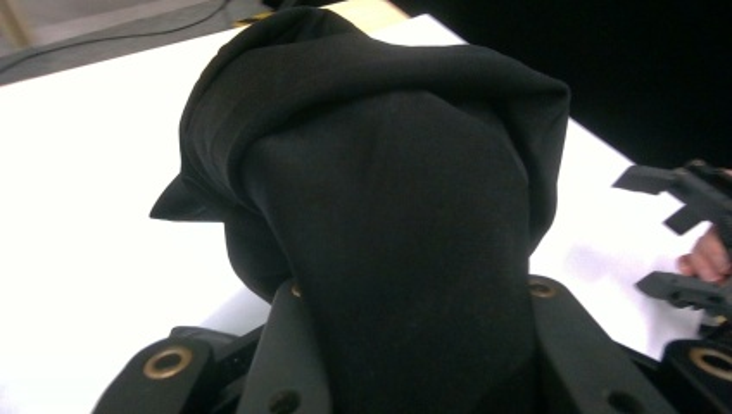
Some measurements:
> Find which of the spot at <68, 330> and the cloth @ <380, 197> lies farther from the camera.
The spot at <68, 330>
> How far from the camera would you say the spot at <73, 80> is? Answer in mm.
363 millimeters
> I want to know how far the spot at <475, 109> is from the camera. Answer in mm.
79 millimeters
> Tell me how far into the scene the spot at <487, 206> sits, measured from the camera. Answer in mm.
68 millimeters
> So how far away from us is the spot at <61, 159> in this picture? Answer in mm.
292 millimeters
